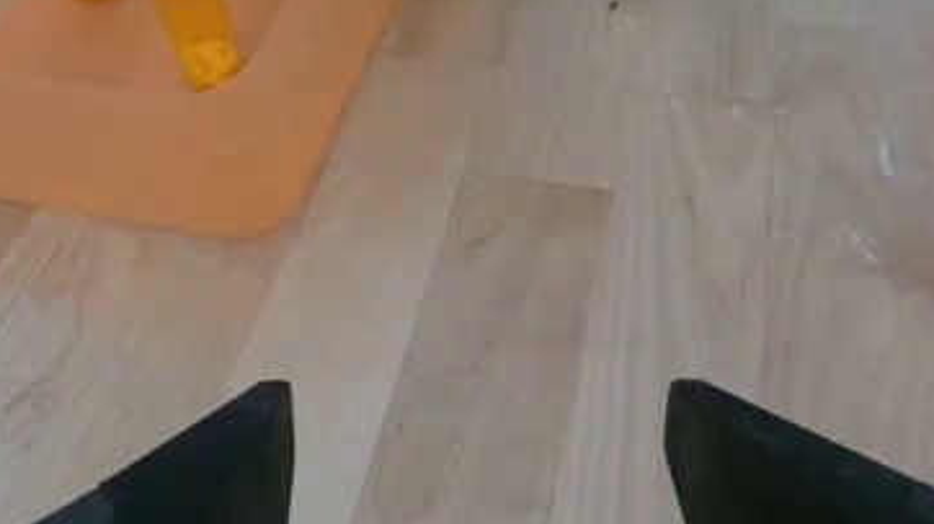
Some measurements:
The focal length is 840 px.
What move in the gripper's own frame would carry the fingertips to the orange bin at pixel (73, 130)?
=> Left 4.1 in; up 0.6 in; forward 5.3 in.
